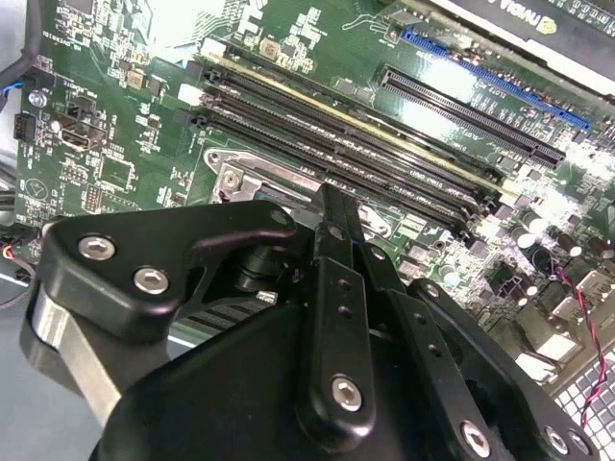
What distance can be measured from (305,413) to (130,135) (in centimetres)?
17.3

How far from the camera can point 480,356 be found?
0.100m

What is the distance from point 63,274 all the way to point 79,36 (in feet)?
0.501

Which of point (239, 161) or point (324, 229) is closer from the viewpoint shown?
point (324, 229)

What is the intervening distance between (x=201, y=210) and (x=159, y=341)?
0.119 feet

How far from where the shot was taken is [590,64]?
0.098 meters

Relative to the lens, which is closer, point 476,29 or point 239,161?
point 476,29

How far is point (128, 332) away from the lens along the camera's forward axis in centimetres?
6.8

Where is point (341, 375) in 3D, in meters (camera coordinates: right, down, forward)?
(0.006, 0.026, 0.067)

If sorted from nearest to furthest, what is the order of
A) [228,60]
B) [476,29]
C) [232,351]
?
[232,351]
[476,29]
[228,60]

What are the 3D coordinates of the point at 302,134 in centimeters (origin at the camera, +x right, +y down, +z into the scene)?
(-0.2, -4.4, 18.1)

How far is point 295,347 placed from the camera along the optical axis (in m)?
0.078

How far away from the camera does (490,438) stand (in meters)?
0.068

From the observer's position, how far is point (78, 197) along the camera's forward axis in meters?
0.208

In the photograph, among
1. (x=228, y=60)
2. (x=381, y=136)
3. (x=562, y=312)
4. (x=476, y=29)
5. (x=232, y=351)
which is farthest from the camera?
(x=562, y=312)

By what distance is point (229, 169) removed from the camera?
18.9 cm

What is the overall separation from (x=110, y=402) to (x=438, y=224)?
0.556ft

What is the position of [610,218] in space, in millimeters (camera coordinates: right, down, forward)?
(155, -5, 191)

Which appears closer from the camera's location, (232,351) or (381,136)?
(232,351)

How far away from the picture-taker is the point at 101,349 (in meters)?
0.066

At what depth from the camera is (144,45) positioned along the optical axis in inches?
6.69

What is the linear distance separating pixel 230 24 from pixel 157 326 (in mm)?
142

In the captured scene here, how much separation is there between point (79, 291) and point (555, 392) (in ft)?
0.764
